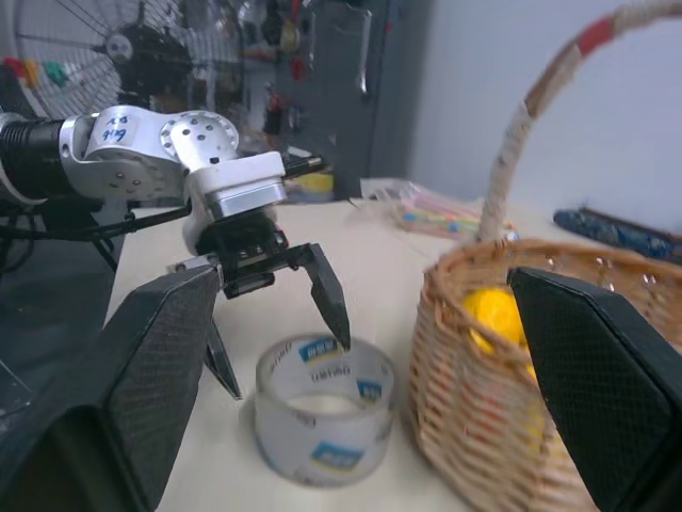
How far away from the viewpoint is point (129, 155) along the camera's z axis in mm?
264

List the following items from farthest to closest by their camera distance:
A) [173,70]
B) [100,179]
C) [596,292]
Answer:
1. [173,70]
2. [100,179]
3. [596,292]

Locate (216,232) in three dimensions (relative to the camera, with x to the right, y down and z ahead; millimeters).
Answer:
(-72, -12, 254)

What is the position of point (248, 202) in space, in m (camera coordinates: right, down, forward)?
(-0.049, -0.029, 0.238)

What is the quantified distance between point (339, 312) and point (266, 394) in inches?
2.59

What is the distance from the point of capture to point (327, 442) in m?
0.22

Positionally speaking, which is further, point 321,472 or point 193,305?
point 321,472

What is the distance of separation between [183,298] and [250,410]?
23.0 cm

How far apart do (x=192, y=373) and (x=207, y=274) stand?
0.072 ft

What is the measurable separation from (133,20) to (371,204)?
669 mm

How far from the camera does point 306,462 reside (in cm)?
23.0

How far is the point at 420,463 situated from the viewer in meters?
0.25

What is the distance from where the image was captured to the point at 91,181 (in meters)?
0.28

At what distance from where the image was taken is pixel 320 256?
0.27 m

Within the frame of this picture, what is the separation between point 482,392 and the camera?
20.4 cm

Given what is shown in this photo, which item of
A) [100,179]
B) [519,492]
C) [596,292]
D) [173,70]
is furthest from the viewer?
[173,70]

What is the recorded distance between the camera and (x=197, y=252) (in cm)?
27.7

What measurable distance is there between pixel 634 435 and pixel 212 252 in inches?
9.51

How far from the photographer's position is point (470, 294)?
12.21 inches

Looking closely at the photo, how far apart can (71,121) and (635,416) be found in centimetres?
32.1

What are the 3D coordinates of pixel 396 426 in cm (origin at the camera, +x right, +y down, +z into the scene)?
(4.1, 11.6, 27.9)

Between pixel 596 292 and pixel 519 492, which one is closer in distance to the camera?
pixel 596 292

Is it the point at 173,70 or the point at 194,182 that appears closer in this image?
the point at 194,182
